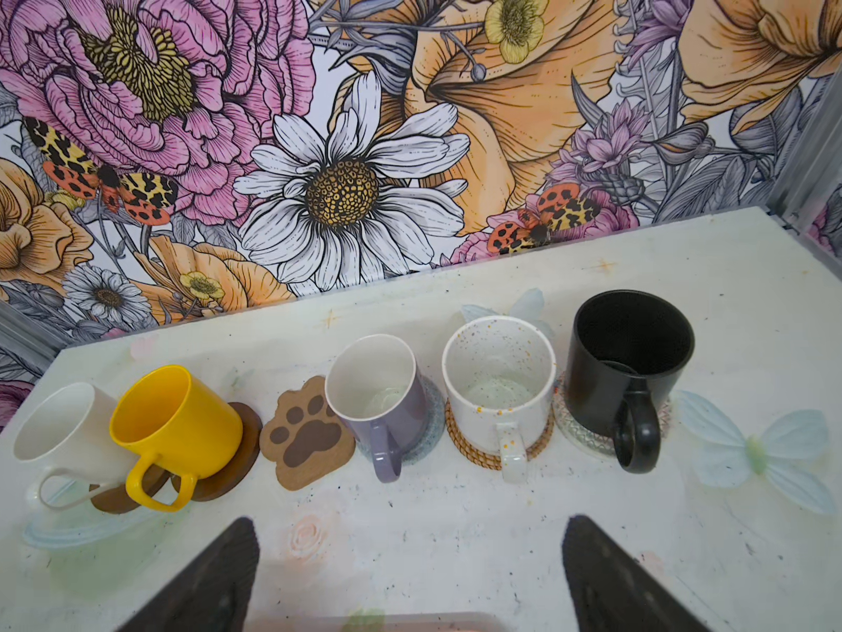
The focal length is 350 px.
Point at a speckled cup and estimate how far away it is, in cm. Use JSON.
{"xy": [499, 363], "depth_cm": 35.5}
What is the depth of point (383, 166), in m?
0.438
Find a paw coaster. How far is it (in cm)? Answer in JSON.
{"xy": [306, 442], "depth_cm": 39.6}
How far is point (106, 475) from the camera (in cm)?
37.6
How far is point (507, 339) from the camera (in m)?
0.326
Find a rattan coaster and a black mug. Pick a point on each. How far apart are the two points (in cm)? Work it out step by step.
Rattan coaster: at (485, 459), depth: about 33.7 cm
Black mug: at (632, 336), depth: about 31.2 cm
Difference across the image: about 16.6 cm
Depth difference = 33.7 - 31.2 = 2.5 cm
Straight-line distance = sqrt(difference across the image^2 + depth difference^2) = sqrt(16.6^2 + 2.5^2) = 16.8 cm
